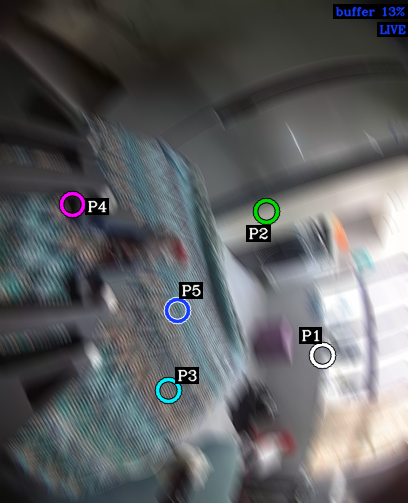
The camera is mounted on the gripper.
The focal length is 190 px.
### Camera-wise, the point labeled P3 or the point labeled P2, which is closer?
The point labeled P3

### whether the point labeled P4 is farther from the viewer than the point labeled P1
No

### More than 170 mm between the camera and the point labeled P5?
Yes

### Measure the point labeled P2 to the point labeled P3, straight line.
Approx. 1104 mm

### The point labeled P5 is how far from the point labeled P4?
Approx. 301 mm

